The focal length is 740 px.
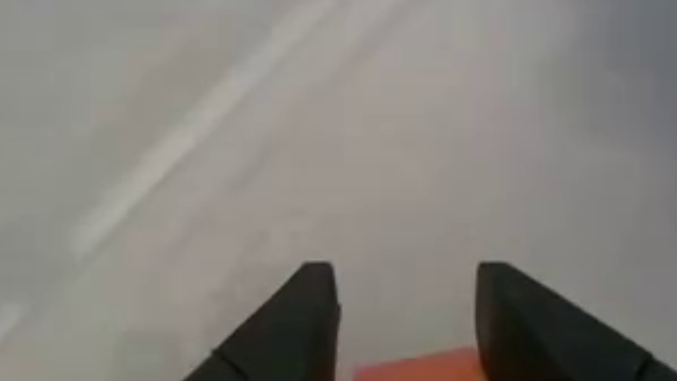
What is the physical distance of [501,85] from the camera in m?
0.244

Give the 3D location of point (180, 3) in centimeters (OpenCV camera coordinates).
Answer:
(-5.2, -6.1, 23.7)

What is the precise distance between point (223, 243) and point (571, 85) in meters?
0.126

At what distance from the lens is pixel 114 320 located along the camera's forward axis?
220mm

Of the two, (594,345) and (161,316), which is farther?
(161,316)

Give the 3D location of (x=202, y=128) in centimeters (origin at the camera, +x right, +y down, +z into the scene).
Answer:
(-4.3, -2.0, 23.1)

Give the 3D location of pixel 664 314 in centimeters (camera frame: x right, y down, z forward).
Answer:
(10.4, 4.0, 23.8)

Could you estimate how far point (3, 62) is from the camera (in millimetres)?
228

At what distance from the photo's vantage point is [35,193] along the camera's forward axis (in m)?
0.223

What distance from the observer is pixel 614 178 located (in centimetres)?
24.4

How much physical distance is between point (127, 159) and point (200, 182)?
24mm

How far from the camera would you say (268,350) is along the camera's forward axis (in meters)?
0.077

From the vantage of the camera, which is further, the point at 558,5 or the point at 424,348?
the point at 558,5

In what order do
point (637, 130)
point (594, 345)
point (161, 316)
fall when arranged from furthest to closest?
point (637, 130) > point (161, 316) > point (594, 345)

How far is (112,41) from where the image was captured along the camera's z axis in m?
0.232

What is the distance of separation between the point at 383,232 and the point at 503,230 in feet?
0.127

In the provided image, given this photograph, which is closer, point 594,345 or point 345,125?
point 594,345

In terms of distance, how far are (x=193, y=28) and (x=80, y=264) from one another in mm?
83

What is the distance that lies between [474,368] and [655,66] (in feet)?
0.619

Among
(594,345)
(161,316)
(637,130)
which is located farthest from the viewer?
(637,130)

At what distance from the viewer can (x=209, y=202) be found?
0.748ft

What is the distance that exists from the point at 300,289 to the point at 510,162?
15.9 centimetres

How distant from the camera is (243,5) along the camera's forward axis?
239mm
